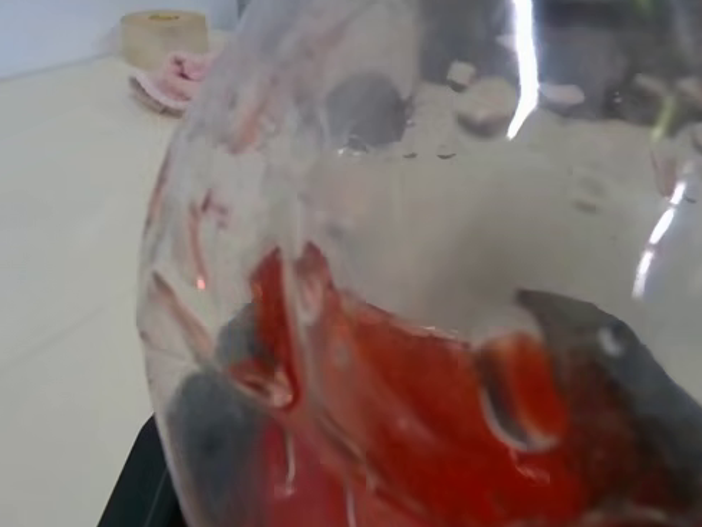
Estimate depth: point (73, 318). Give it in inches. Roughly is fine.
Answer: About 12 in.
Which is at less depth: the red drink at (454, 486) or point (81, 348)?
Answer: The red drink at (454, 486).
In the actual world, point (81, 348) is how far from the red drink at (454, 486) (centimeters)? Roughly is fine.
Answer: About 24 cm.
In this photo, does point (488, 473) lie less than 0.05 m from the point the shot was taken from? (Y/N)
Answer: N.
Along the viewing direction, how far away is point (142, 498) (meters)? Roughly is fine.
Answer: About 0.06 m.
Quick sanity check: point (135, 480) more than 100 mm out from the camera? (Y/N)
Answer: N.
